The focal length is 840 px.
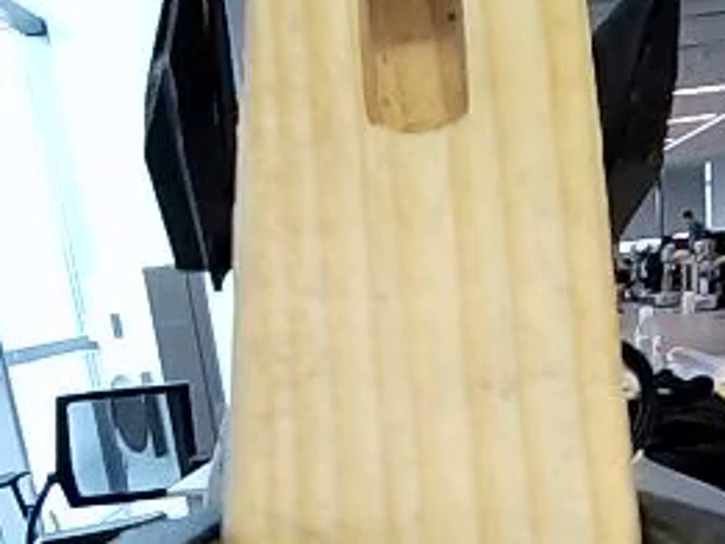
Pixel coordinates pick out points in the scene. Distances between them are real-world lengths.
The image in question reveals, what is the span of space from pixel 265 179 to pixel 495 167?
2.5 cm

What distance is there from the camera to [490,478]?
8.0 centimetres

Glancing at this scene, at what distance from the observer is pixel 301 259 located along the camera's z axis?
0.301 feet

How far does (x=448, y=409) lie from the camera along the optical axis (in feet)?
0.275

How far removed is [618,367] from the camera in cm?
8.2

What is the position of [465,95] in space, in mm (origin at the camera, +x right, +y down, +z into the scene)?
(12, -19, 99)

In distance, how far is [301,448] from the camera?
0.084 metres

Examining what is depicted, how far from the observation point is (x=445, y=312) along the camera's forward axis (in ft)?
0.288

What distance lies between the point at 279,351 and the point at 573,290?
0.031 meters

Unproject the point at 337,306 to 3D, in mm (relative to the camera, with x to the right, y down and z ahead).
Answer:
(-3, 4, 89)

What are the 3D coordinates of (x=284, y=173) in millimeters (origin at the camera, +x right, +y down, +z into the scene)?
(-8, -10, 96)

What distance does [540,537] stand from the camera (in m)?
0.076

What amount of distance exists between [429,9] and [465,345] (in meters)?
0.043

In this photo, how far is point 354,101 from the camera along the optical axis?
98mm

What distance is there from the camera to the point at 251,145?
9.9 centimetres
